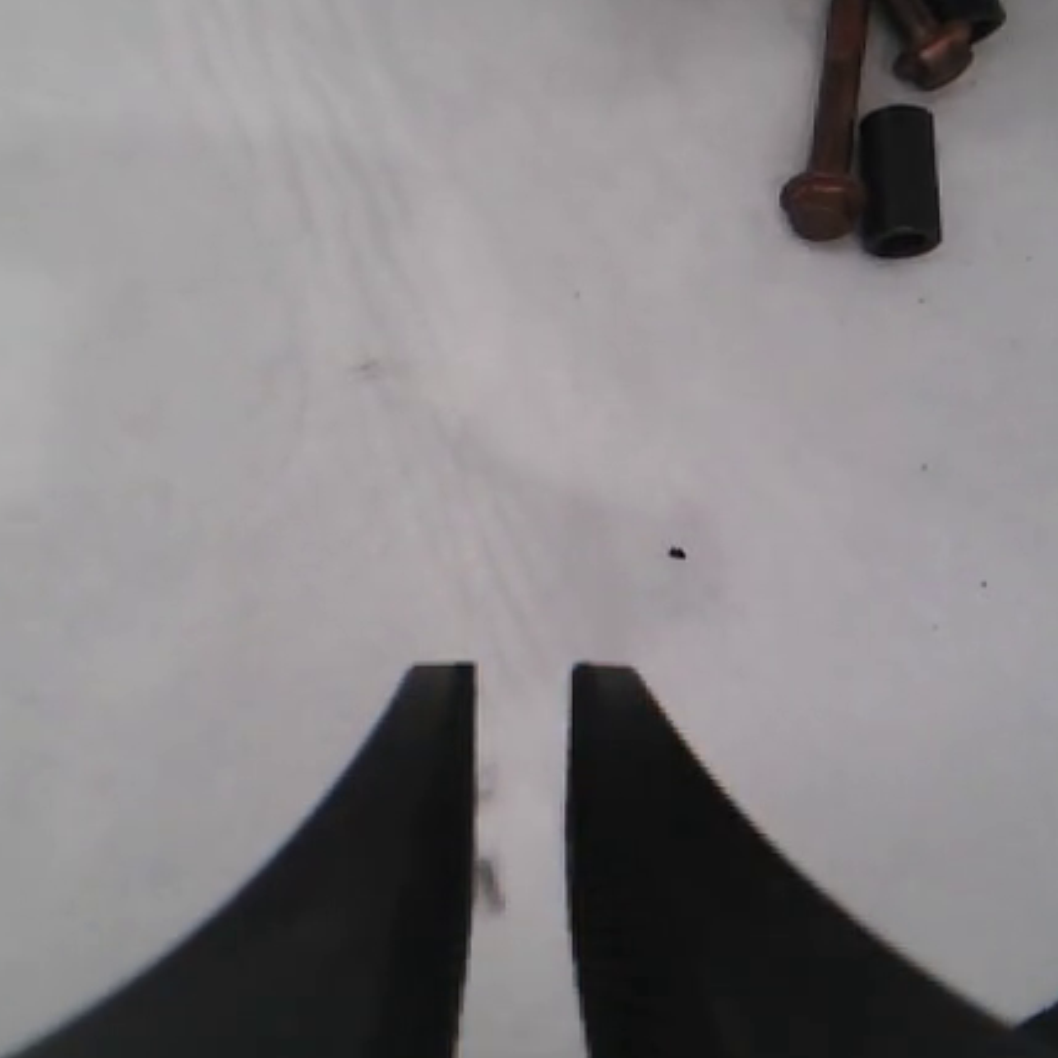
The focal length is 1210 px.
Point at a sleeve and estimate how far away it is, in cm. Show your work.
Pixel: (901, 151)
Endpoints: (900, 104), (900, 257)
Size in pixels = 257 - 104 = 153 px
Physical size ~ 3.8 cm
Depth = focal length * physical size / size in pixels = 1210 * 3.8 / 153 = 30.1 cm
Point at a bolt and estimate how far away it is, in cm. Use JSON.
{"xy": [832, 114], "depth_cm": 31.6}
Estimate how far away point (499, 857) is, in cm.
24.3
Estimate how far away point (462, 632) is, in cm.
25.9
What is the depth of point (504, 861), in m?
0.243
